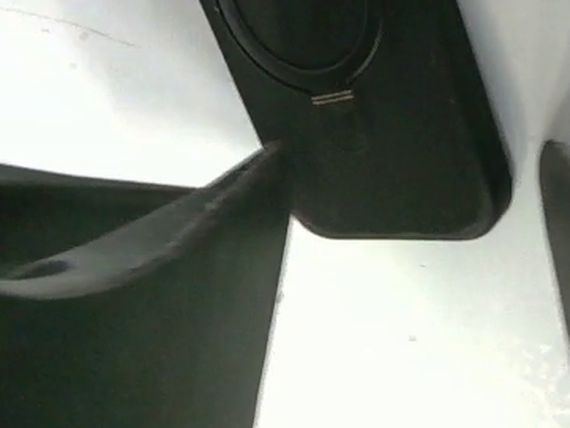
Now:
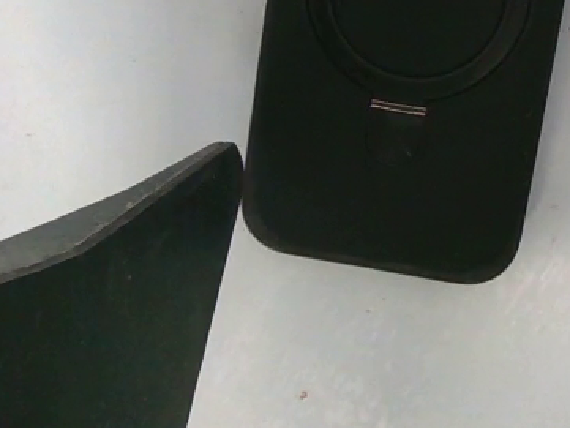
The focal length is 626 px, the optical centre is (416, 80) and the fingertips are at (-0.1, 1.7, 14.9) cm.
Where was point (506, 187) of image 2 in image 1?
[451, 142]
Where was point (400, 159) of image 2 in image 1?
[359, 142]
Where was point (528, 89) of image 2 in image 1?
[421, 36]
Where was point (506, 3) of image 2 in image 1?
out of view
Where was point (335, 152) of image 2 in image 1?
[313, 150]
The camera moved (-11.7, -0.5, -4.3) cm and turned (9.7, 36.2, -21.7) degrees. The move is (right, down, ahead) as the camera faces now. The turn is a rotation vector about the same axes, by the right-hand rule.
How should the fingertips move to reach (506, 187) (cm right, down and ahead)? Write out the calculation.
Match in image 1: (451, 142)
Lens distortion: small
With the camera's turn undone = (451, 142) rotated by (-9.7, -36.2, 21.7) degrees = (-47, 199)
Parallax in x = -47 - 506 = -553 px
Pixels from centre = -47 - 416 = -463 px
Depth = (focal length × move right - pixels from centre × move ahead) / parallax = (626 × (-11.7) - (-463) × (-4.3)) / (-553) = (-7324.2 - 1990.9) / (-553) = -9315.1 / (-553) = 16.8 cm
Right of the camera = (x - centre x) × depth / focal length = (506 - 416) × 16.8 / 626 = 2.4 cm
Down from the camera = (y - centre y) × depth / focal length = (187 - 80) × 16.8 / 626 = 2.9 cm
From the fingertips = (right, down, depth) - fingertips = (2.4, 2.9, 16.8) - (-0.1, 1.7, 14.9) = (2.5, 1.2, 1.9) cm
Between the fingers? no
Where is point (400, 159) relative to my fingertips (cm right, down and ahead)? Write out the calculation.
Match in image 1: (359, 142)
Lens distortion: small
With the camera's turn undone = (359, 142) rotated by (-9.7, -36.2, 21.7) degrees = (-193, 162)
Parallax in x = -193 - 400 = -593 px
Pixels from centre = -193 - 416 = -609 px
Depth = (focal length × move right - pixels from centre × move ahead) / parallax = (626 × (-11.7) - (-609) × (-4.3)) / (-593) = (-7324.2 - 2618.7) / (-593) = -9942.9 / (-593) = 16.8 cm
Right of the camera = (x - centre x) × depth / focal length = (400 - 416) × 16.8 / 626 = -0.4 cm
Down from the camera = (y - centre y) × depth / focal length = (159 - 80) × 16.8 / 626 = 2.1 cm
From the fingertips = (right, down, depth) - fingertips = (-0.4, 2.1, 16.8) - (-0.1, 1.7, 14.9) = (-0.3, 0.4, 1.9) cm
Between the fingers? maybe
